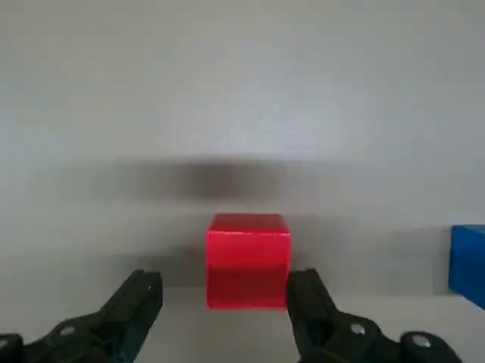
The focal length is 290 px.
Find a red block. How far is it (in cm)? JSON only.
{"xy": [248, 261], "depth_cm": 16.9}
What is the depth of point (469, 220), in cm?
21.7
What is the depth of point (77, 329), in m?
0.091
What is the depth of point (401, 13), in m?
0.203
